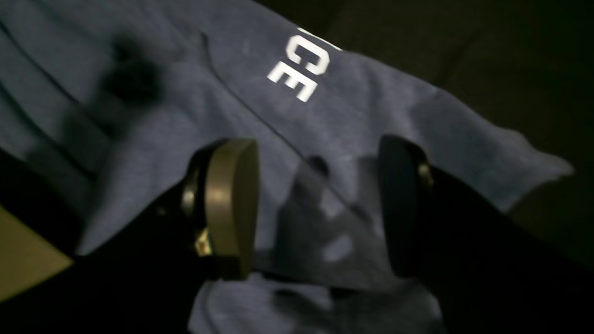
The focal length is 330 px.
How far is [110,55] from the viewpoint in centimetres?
21.3

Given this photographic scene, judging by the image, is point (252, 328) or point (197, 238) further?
point (252, 328)

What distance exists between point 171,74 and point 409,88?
0.13 meters

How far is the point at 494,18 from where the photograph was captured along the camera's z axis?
0.834ft

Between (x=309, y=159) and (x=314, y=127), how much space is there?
0.02 metres

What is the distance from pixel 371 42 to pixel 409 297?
184 mm

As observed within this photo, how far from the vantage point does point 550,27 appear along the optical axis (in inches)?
9.86

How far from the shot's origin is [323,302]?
18.4 cm

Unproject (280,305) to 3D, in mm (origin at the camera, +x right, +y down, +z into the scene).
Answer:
(-9, 76, 184)

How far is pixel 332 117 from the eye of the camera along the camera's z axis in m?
0.18

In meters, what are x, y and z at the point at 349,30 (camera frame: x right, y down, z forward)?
(0.041, -0.107, 0.257)

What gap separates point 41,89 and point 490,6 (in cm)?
32.7

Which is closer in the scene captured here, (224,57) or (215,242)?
(215,242)

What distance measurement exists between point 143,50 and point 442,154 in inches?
7.20

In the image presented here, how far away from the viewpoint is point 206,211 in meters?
0.08

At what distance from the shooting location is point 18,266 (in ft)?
0.68

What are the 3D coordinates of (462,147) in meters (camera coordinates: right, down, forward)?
(0.084, -0.010, 0.165)

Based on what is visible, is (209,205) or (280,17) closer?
(209,205)

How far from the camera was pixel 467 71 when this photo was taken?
24.8 centimetres

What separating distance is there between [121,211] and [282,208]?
85 millimetres

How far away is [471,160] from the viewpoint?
162 millimetres
